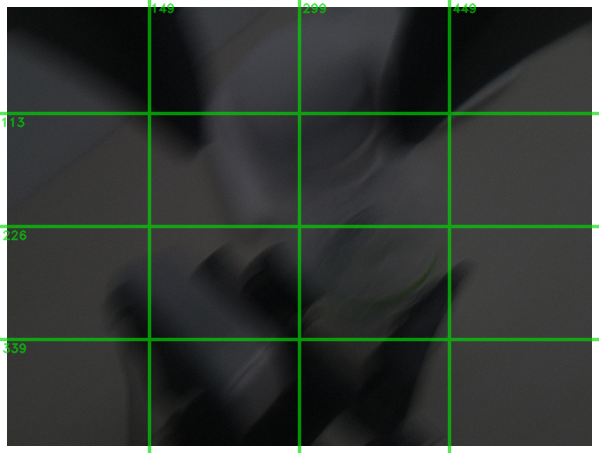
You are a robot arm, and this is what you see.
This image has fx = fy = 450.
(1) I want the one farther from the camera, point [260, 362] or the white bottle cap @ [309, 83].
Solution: point [260, 362]
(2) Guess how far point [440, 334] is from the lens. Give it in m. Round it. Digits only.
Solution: 0.28
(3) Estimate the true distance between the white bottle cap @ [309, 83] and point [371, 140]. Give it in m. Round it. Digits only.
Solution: 0.02
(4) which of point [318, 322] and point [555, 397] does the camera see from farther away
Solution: point [318, 322]
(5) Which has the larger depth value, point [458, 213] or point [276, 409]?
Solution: point [458, 213]
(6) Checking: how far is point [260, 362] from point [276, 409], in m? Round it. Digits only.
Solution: 0.06
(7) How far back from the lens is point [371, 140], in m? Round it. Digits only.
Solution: 0.11
